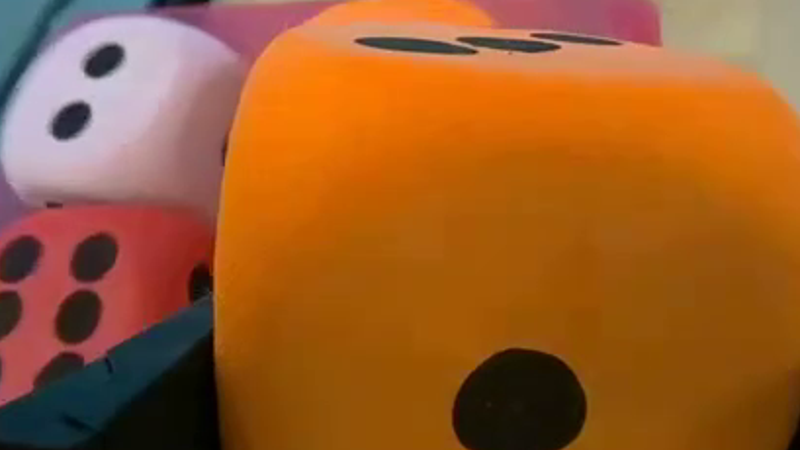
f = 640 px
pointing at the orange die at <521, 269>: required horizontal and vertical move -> right: 0.1 inches, up: 0.9 inches
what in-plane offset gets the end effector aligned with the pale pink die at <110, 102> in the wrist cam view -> left: 4.8 inches, up: 0.4 inches
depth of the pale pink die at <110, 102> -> around 8.9 inches
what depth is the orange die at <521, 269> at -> around 2.8 inches
